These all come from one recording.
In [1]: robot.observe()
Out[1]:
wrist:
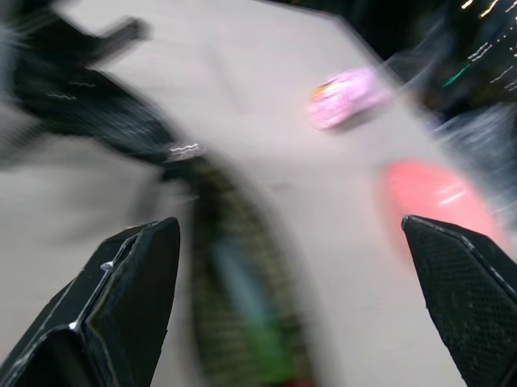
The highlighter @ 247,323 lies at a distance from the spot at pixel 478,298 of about 17.6 centimetres.
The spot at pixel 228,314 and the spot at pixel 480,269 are 18.2 centimetres apart.
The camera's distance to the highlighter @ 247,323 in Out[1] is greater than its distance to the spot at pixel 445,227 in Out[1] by 13.8 centimetres.
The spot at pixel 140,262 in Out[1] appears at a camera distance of 6.9 centimetres.
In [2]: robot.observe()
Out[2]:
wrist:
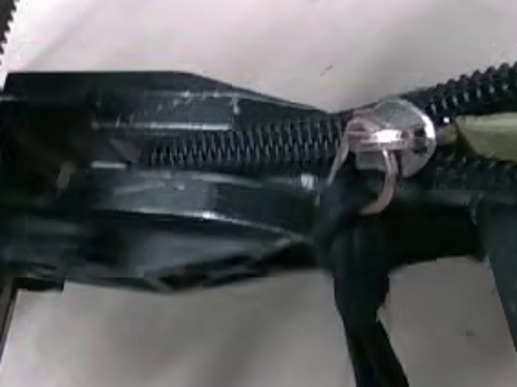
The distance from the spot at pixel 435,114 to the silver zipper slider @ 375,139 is 0.8 centimetres.
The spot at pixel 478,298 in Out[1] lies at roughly 6.6 centimetres from the camera.
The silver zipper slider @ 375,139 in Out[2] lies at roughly 9.5 centimetres from the camera.
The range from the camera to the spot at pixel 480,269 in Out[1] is 6.6 centimetres.
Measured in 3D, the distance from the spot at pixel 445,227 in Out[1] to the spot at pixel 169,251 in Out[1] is 7.4 centimetres.
